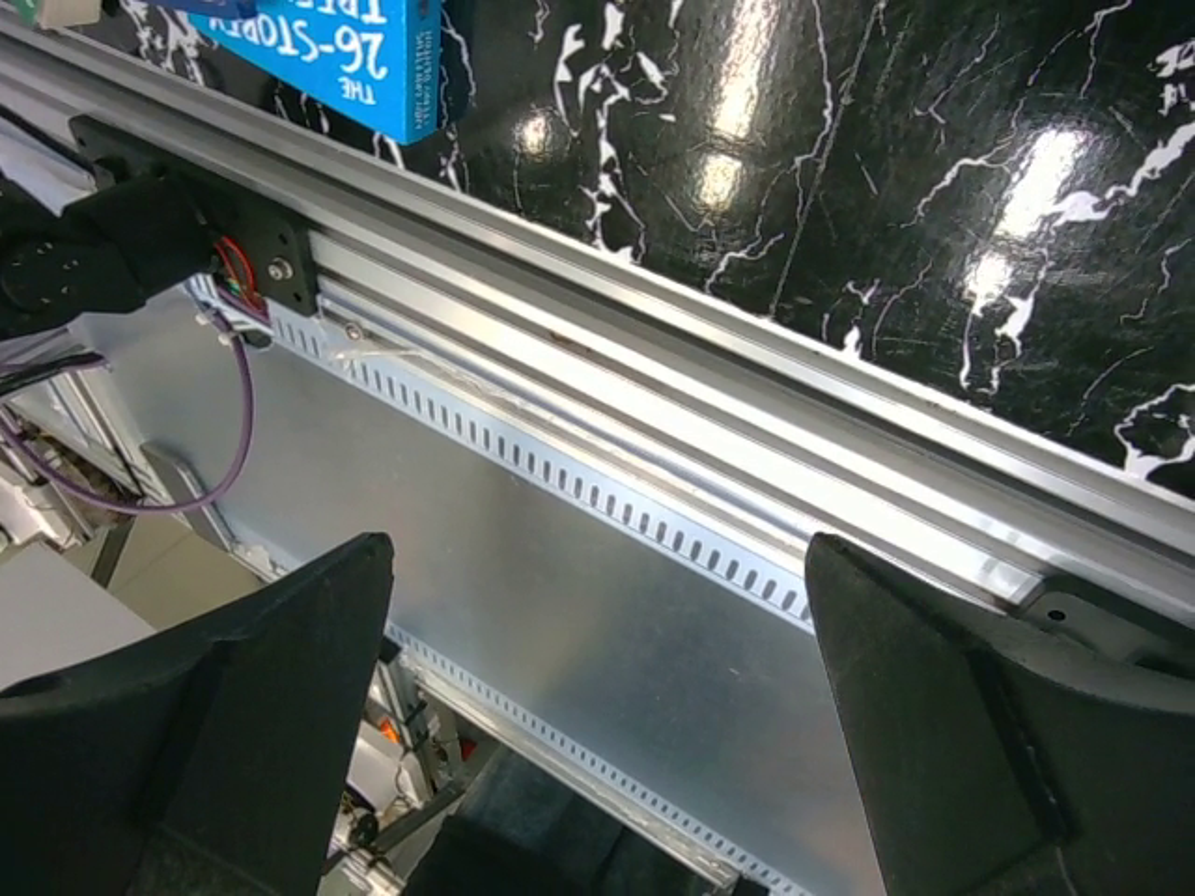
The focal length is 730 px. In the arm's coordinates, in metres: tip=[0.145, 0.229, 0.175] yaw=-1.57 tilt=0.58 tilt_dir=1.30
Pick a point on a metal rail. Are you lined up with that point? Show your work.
Metal rail: pixel (747, 432)
Where the gripper would land: (854, 242)
Error right in the picture ≈ -0.029 m
Error up in the picture ≈ -0.100 m
Picture right, in the arm's axes = (cos(yaw), sin(yaw)) = (cos(-1.57), sin(-1.57)) = (0.001, -1.000)
Picture up, in the arm's axes = (-sin(yaw), cos(yaw)) = (1.000, 0.001)
Move = error right * picture right + error up * picture up = -0.029 * (0.001, -1.000) + (-0.100) * (1.000, 0.001) = (-0.100, 0.029) m
New position = tip + move = (0.145, 0.229) + (-0.100, 0.029) = (0.045, 0.258) m
Distance to move = sqrt((-0.100)^2 + 0.029^2) = 0.104 m
Lined up (within 0.02 m)? 0.104 >= 0.02, so no
